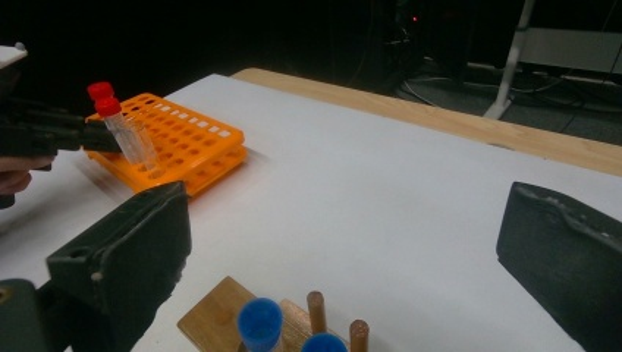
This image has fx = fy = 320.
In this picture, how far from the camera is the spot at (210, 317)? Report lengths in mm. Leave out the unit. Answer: 160
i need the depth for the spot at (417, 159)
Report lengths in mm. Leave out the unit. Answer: 377
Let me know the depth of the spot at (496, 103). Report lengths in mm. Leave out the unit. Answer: 1574
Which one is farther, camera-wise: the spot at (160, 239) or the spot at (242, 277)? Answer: spot at (242, 277)
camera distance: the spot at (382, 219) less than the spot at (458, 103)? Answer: Yep.
